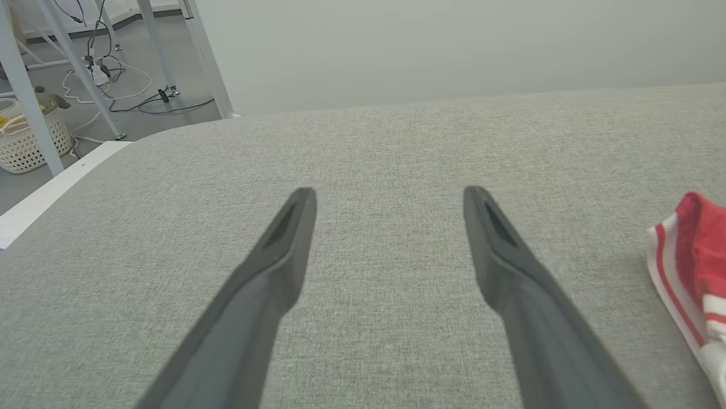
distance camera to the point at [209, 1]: 58.2 cm
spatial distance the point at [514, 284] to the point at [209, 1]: 67.6 cm
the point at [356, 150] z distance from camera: 33.3 cm
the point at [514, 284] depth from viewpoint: 7.5 cm
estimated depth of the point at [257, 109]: 71.1 cm
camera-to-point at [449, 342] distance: 19.1 cm
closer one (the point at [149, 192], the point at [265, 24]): the point at [149, 192]
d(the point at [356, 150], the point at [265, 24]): 39.7 cm
